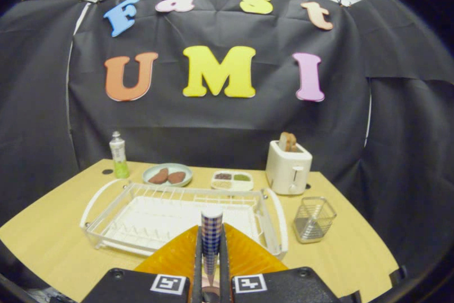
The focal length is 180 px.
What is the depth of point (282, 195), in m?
0.585
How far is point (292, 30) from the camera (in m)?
0.680
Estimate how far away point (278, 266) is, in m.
0.072
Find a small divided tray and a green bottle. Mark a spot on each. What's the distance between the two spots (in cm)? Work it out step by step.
Small divided tray: at (232, 180), depth ≈ 69.1 cm
Green bottle: at (119, 155), depth ≈ 63.2 cm
Gap across the image ≈ 44.5 cm
Depth gap = 69.1 - 63.2 = 5.9 cm
Straight-line distance = √(gap across the image² + depth gap²) = √(44.5² + 5.9²) = 44.9 cm
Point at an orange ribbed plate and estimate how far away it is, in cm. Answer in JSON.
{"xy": [249, 257], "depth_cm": 8.5}
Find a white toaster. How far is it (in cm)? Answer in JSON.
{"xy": [289, 168], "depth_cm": 56.7}
